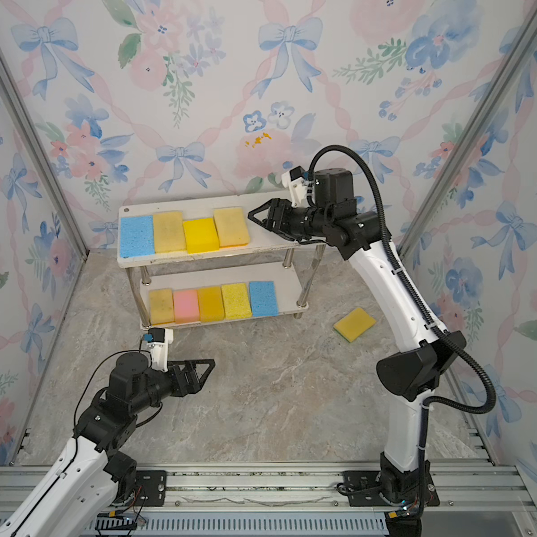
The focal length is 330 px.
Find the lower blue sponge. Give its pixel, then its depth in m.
(137, 232), 0.766 m
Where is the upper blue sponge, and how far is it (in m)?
(262, 293), 1.015 m
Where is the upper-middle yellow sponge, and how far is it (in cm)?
(161, 301), 98.5 cm
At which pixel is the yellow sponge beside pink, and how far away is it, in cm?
(236, 304), 98.6 cm
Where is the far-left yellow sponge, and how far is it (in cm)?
(211, 307), 97.0 cm
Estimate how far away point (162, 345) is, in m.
0.70
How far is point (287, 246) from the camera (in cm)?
77.3
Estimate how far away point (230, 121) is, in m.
0.91
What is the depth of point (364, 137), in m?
0.94
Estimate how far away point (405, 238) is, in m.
1.21
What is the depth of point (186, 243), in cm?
73.3
